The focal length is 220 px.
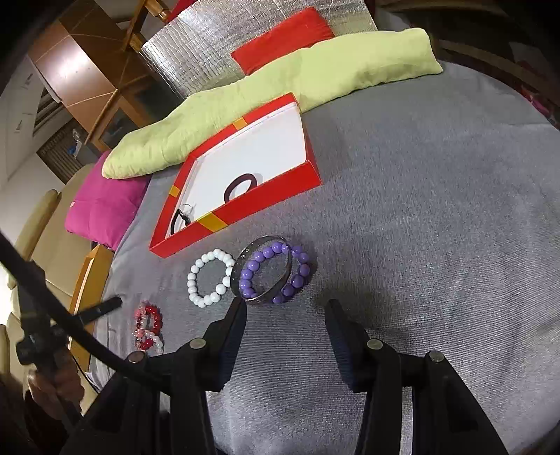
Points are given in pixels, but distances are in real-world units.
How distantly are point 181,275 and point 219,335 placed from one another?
182 millimetres

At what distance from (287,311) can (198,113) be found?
45.5cm

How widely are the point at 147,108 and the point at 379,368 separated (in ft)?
3.832

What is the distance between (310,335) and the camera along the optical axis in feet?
0.435

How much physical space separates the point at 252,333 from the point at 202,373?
3.56 inches

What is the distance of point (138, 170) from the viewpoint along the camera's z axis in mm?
449

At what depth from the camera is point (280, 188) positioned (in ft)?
0.664

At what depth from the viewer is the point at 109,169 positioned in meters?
0.439

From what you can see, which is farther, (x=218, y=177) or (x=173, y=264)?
(x=218, y=177)

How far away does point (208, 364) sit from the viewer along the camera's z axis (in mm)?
70

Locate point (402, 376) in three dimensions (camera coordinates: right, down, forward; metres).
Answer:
(0.045, 0.050, 0.062)

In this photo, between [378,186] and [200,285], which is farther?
[200,285]

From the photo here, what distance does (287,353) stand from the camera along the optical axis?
0.437 feet

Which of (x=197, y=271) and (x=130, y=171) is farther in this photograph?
(x=130, y=171)

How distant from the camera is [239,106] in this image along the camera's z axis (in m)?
0.357

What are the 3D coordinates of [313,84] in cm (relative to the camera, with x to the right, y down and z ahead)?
(5.6, -29.9, 31.2)

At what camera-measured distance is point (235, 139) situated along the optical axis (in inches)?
15.25

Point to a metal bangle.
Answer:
(263, 271)
